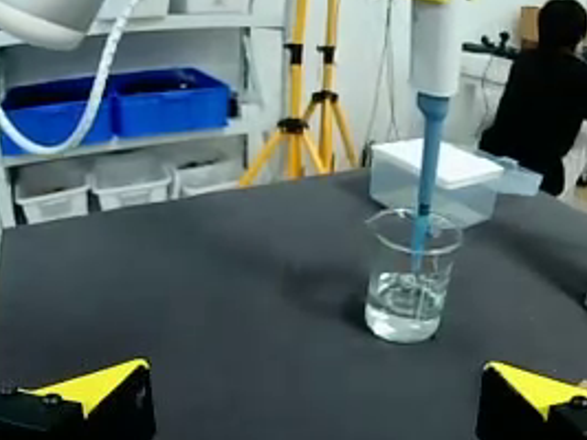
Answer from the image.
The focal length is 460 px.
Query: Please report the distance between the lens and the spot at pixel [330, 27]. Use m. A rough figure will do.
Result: roughly 1.9m
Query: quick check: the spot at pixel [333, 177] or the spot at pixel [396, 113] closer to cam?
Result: the spot at pixel [333, 177]
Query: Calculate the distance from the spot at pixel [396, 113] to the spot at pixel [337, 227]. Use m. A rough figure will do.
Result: roughly 2.4m
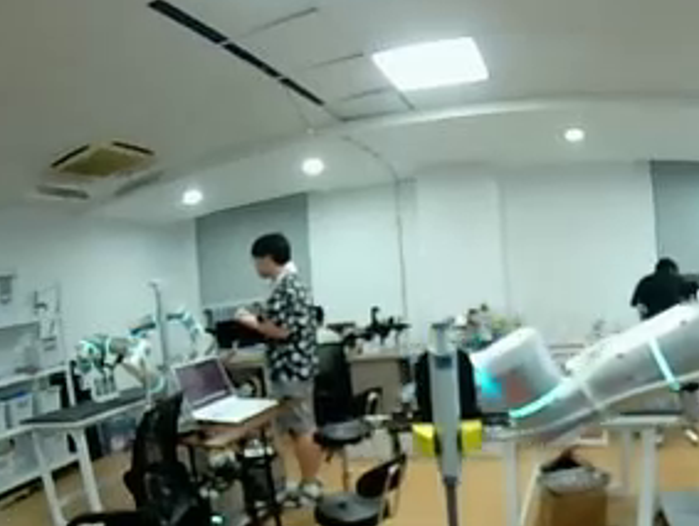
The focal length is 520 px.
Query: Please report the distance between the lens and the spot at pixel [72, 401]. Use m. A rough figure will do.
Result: roughly 4.5m
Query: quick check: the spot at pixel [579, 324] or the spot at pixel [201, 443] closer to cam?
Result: the spot at pixel [201, 443]
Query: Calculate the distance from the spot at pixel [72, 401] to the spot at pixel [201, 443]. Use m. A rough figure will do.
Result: roughly 3.4m
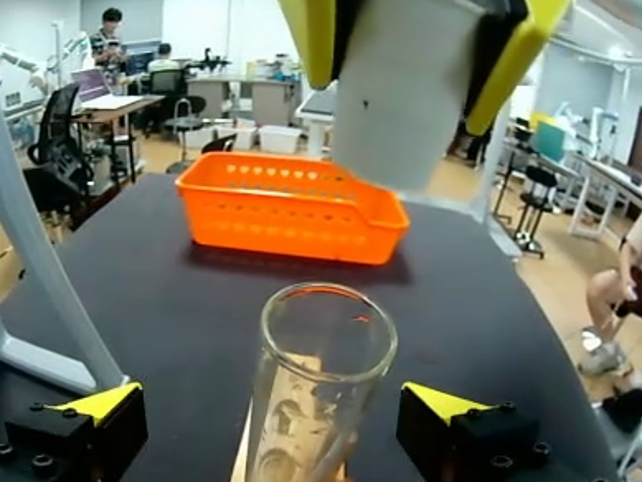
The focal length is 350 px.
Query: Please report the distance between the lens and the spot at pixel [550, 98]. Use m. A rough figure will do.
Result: roughly 4.5m
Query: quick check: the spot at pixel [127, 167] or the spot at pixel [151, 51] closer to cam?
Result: the spot at pixel [127, 167]
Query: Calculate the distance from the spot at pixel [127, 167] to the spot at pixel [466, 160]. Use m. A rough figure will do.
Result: roughly 4.4m
